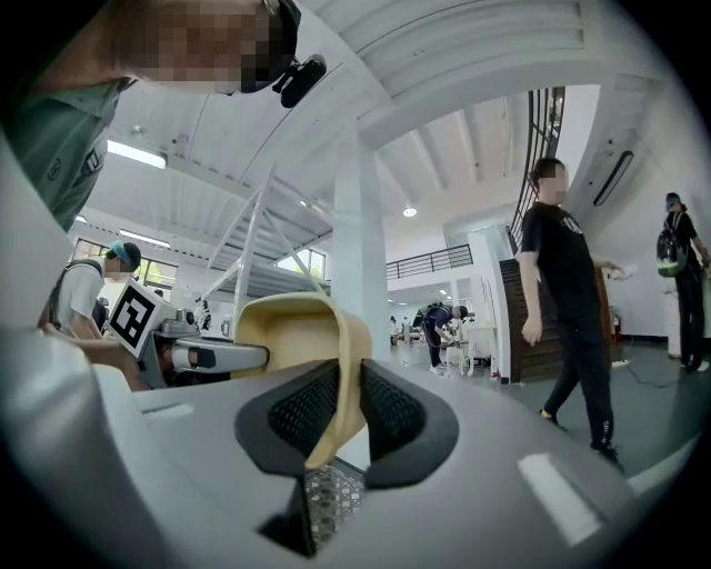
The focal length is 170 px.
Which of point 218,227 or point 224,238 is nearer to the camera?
point 224,238

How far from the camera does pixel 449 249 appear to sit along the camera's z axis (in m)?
5.66

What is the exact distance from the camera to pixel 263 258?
1652 mm

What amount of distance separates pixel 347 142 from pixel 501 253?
6888mm

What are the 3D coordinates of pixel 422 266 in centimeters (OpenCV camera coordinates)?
(265.0, -61.1, 632.0)

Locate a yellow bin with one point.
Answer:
(296, 333)

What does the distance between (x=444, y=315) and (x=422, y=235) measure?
4765 millimetres

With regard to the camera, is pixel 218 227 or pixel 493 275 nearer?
pixel 493 275

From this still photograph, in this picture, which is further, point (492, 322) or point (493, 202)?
point (493, 202)

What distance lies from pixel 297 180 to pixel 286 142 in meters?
0.55

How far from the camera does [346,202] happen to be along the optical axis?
3.192ft

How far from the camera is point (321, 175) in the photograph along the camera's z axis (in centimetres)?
184.9

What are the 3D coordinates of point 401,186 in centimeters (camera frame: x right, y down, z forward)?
(178.7, -365.3, 584.0)

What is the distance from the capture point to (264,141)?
1.32 meters

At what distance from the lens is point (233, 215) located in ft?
7.93

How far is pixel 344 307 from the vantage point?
0.80 meters

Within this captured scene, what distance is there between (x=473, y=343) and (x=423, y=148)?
539.1 cm

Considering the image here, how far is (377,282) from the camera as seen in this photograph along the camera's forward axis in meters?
0.88
